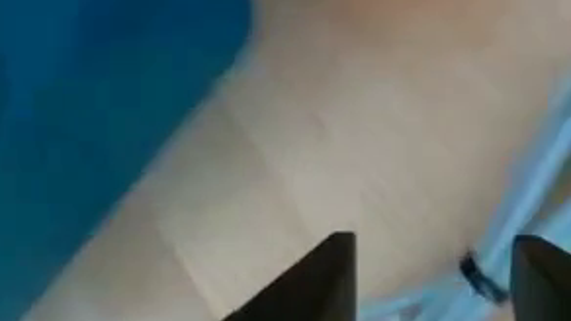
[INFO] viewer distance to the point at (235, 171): 18.7 cm
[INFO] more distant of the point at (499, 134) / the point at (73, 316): The point at (73, 316)
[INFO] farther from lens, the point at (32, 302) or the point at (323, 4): The point at (32, 302)
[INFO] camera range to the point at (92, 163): 17.9 cm
